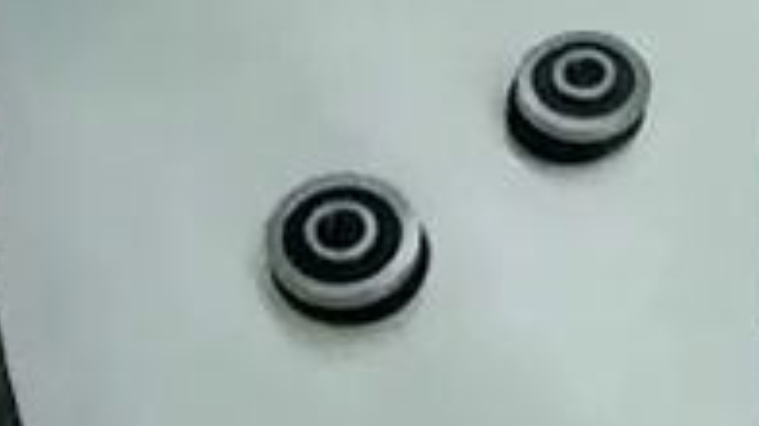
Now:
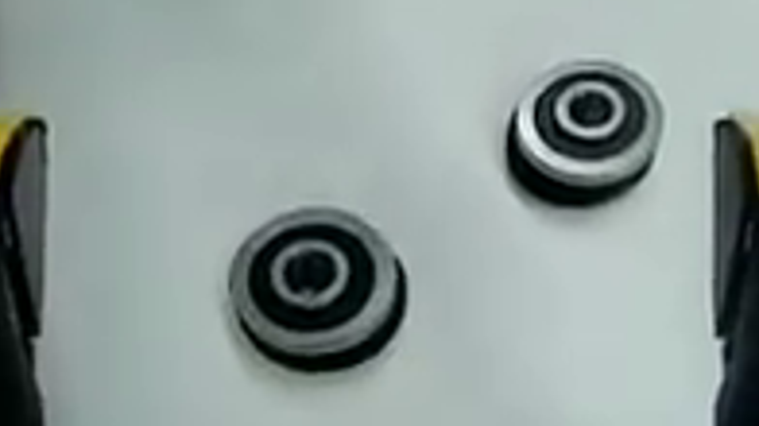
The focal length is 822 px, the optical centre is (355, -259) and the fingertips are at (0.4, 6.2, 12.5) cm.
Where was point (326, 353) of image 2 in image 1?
[355, 306]
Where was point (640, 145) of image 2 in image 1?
[630, 104]
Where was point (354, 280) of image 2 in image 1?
[381, 237]
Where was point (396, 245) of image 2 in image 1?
[417, 204]
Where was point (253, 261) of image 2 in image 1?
[287, 221]
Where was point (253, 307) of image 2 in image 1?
[288, 264]
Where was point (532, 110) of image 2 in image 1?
[530, 75]
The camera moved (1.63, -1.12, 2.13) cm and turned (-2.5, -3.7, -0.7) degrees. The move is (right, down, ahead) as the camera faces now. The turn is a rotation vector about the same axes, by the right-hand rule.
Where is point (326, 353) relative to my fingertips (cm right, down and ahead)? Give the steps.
Match in image 1: (355, 306)
Lens distortion: too large to triangulate
Estimated depth ≈ 15.3 cm
Right of the camera ≈ -0.7 cm
Down from the camera ≈ 14.3 cm
From the fingertips = (right, down, depth) − fingertips = (-0.7, 14.3, 15.3) − (0.4, 6.2, 12.5) = (-1.1, 8.1, 2.8) cm
If I closed now, would that point be between the fingertips? no
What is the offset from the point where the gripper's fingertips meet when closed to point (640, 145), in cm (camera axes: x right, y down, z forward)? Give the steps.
Match in image 1: (630, 104)
Lens distortion: too large to triangulate
Estimated depth ≈ 19.1 cm
Right of the camera ≈ 7.6 cm
Down from the camera ≈ 10.8 cm
From the fingertips = (right, down, depth) − fingertips = (7.6, 10.8, 19.1) − (0.4, 6.2, 12.5) = (7.2, 4.6, 6.6) cm
If I closed now, would that point be between the fingertips? no
